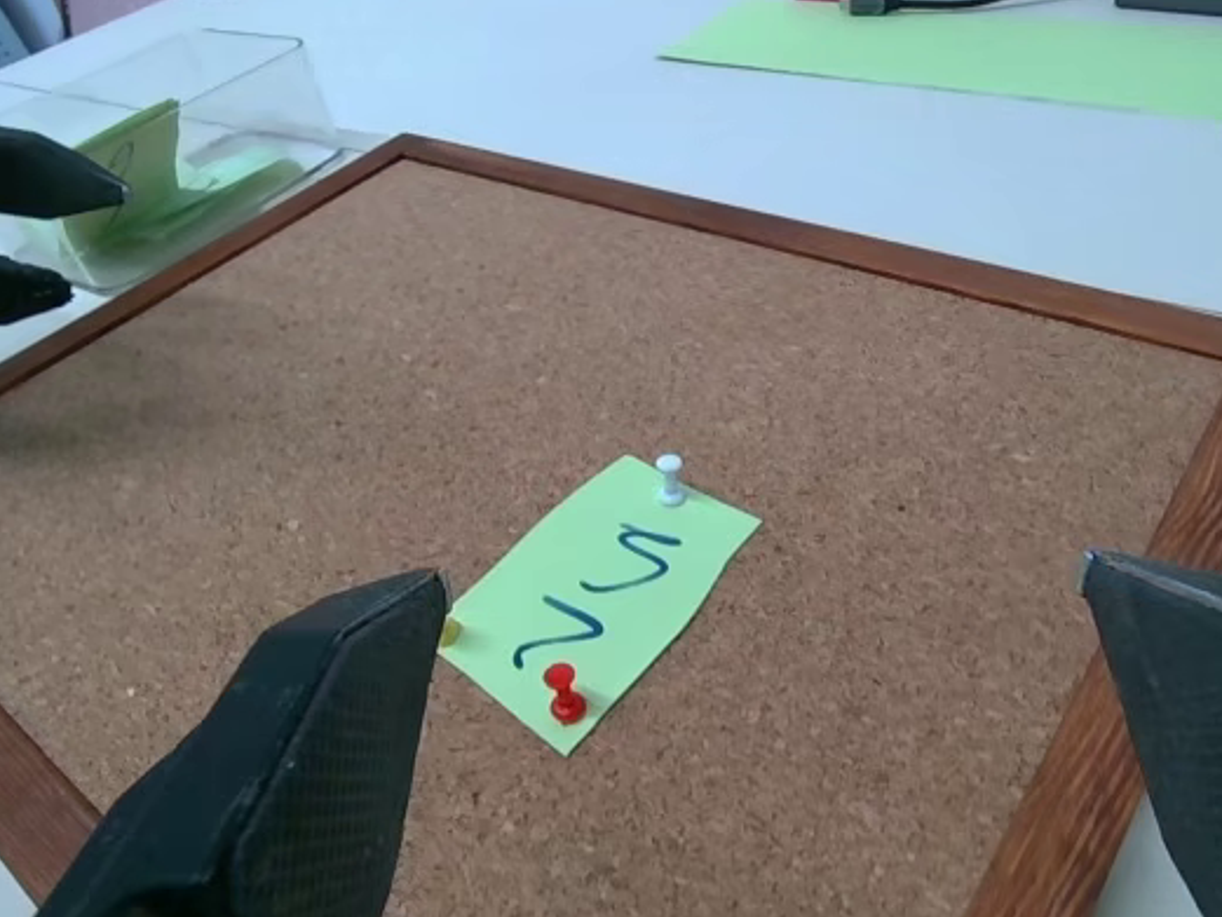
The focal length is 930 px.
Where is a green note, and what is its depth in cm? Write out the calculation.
Position in the image: (601, 599)
Edge pixels: (494, 698), (671, 506)
Size in pixels = √((671 - 494)² + (698 - 506)²) = 261 px
True size ≈ 6.6 cm
Distance = focal length × true size / size in pixels = 930 × 6.6 / 261 = 23.5 cm
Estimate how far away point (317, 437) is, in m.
0.281
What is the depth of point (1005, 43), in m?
0.477
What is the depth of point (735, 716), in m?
0.194
